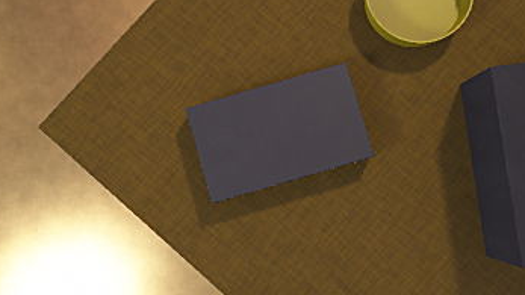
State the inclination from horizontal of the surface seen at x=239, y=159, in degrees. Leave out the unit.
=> 0
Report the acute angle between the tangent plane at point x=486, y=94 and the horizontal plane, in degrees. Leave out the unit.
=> 90
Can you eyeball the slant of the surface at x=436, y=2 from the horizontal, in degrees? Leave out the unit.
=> 0
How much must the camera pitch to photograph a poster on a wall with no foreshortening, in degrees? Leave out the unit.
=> 85
